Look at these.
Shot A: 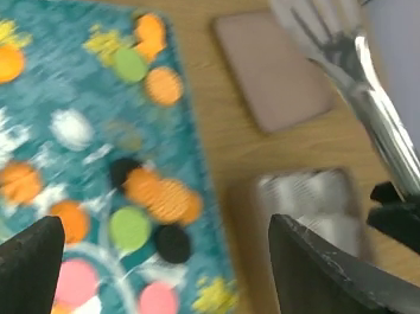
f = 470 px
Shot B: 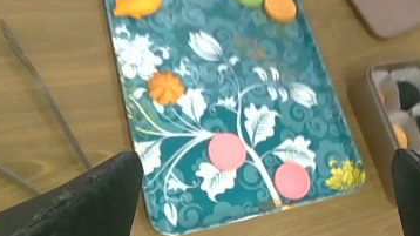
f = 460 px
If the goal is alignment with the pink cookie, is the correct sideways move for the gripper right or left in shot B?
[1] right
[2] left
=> [1]
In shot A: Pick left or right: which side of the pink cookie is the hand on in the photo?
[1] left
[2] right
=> [2]
